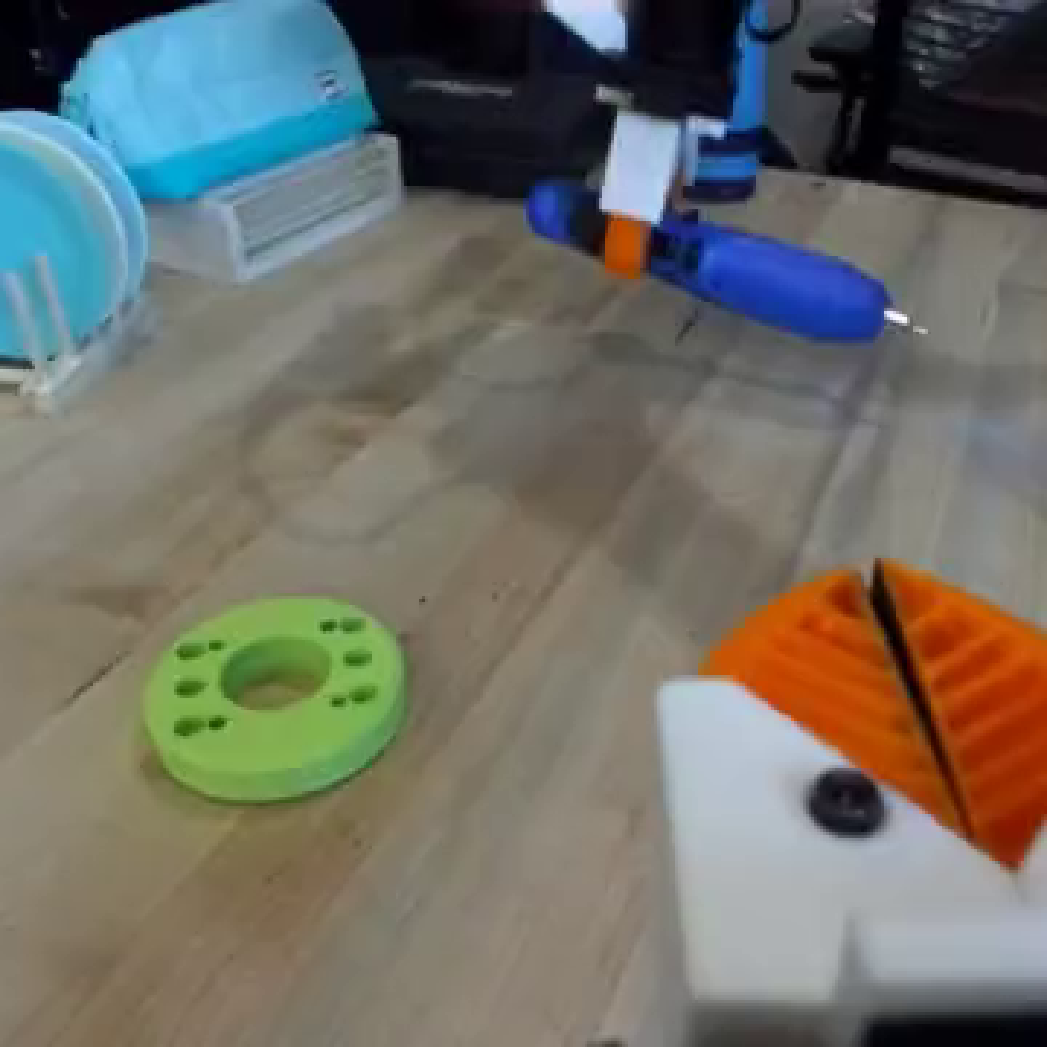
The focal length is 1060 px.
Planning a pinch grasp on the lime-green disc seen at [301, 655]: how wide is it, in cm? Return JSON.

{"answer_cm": 8.8}

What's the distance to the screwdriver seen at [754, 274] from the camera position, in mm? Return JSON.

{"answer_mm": 548}

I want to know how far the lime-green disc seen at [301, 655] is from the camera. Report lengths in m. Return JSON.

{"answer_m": 0.399}

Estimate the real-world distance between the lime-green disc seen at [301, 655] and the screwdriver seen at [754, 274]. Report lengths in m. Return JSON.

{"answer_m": 0.301}

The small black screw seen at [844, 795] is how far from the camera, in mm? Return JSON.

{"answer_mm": 116}

